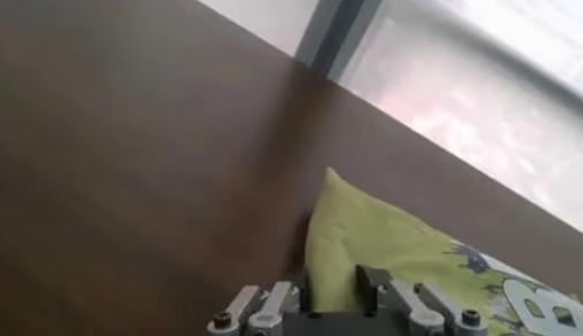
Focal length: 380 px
Would you say point (502, 247) is behind point (392, 92), depth-wise, from the camera's view? True or false?

false

What's the camera's distance to point (361, 188) in m? Round it. Digits only.

0.36

In this photo, does point (254, 103) lie less than 0.2 metres from the point the shot was taken from? True or false?

false

ok so point (464, 187) and point (388, 197), which one is further away from the camera in this shot

point (464, 187)

What's the camera depth reading for point (250, 173) in m? Round it. Digits only.

0.31

Point (361, 188) is how far from point (502, 247) in m? Round it. Digits only.

0.18

how far away is point (388, 197) from point (250, 173)
Answer in m. Round it. Digits only.

0.15

